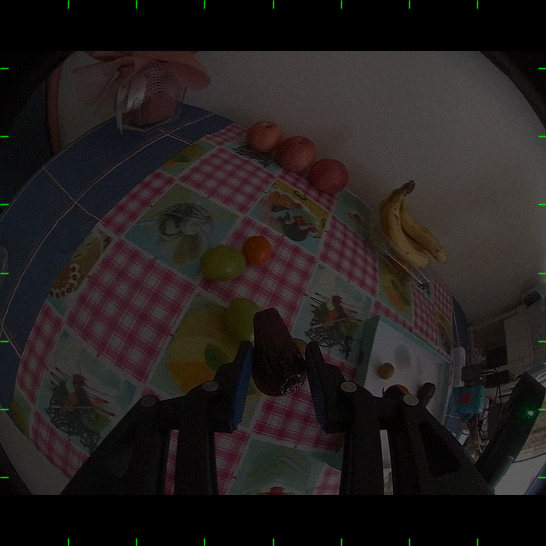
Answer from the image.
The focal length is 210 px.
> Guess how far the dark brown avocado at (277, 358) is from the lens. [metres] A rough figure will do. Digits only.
0.11
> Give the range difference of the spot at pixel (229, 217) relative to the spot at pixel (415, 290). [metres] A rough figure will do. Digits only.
-0.14
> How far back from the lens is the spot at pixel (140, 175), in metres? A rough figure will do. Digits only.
0.23
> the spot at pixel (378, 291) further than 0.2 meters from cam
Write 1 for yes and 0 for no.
1
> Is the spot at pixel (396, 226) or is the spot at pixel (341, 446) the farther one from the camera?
spot at pixel (396, 226)
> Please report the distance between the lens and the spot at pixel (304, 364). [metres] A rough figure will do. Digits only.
0.11
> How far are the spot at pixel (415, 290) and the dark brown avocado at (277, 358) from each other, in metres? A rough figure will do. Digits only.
0.43
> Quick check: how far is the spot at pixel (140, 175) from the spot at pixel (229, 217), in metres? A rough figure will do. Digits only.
0.17
